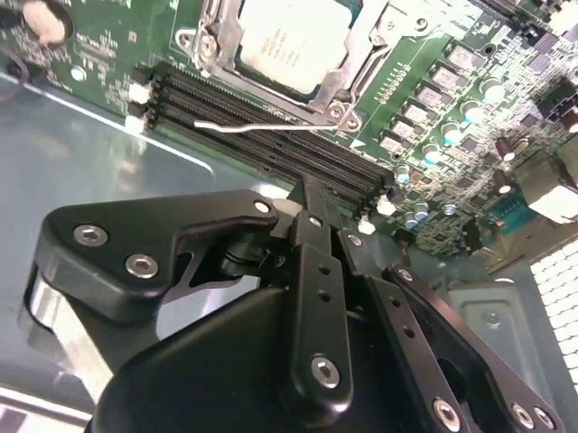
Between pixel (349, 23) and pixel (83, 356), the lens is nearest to pixel (83, 356).
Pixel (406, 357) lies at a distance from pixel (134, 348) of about 5 cm.
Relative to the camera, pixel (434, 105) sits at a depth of 18 cm.
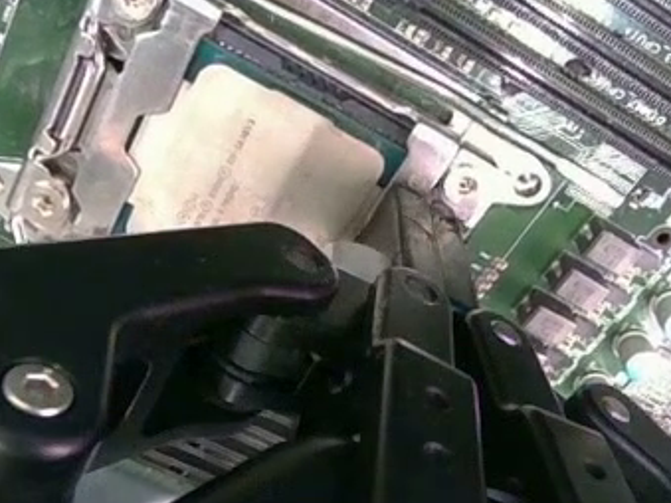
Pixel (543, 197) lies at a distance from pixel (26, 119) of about 11 cm.
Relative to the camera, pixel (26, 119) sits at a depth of 16 cm.
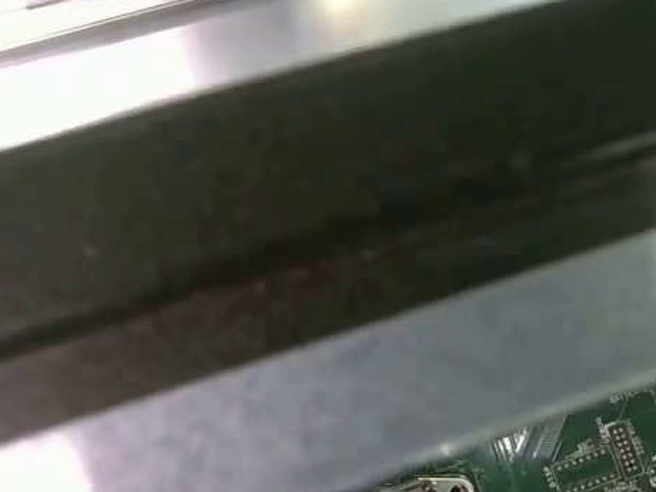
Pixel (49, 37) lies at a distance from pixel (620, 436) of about 24 cm.
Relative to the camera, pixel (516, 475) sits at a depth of 18 cm.
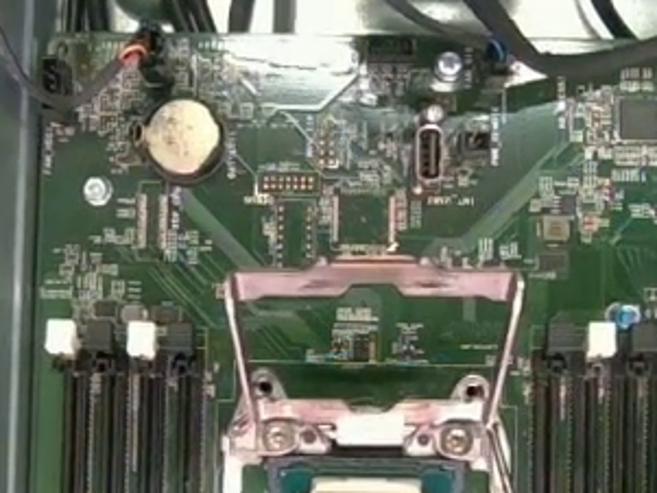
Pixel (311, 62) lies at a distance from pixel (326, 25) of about 2 cm.
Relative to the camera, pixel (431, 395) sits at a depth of 23 cm.
